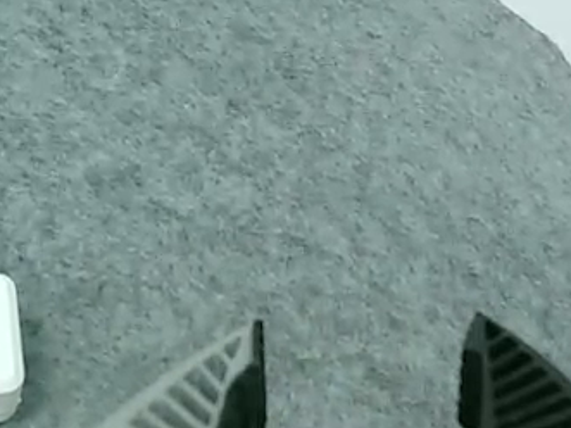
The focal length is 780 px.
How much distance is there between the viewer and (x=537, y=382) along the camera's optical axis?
0.11 metres

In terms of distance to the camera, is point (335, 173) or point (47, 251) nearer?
point (47, 251)

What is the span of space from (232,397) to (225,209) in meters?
0.15

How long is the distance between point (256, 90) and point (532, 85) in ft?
0.59

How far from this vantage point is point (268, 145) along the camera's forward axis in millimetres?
286

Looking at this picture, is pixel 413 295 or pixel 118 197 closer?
pixel 118 197

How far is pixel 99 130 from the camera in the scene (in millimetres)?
255

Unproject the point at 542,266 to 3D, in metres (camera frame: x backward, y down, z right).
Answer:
(-0.321, 0.022, 0.108)

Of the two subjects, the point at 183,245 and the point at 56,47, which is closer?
the point at 183,245

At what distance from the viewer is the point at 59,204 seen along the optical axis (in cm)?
23.2

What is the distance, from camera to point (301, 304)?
0.25m

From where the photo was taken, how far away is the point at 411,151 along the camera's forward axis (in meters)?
0.32

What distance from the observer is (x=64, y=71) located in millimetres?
263

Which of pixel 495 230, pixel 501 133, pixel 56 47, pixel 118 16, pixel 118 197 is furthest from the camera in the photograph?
pixel 501 133

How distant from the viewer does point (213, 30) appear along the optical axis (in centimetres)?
31.1

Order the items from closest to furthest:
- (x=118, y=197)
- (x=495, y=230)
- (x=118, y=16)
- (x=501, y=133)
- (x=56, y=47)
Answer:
(x=118, y=197)
(x=56, y=47)
(x=118, y=16)
(x=495, y=230)
(x=501, y=133)

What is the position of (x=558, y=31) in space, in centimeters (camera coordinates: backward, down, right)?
(-44.2, -10.6, 15.8)

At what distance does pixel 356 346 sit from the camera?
25.0 centimetres

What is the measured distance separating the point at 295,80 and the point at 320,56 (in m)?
0.03

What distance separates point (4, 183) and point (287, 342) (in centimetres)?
9.4

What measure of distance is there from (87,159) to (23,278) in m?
0.05

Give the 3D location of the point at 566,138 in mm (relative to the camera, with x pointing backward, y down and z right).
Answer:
(-394, -39, 146)

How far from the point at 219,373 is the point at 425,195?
210 mm
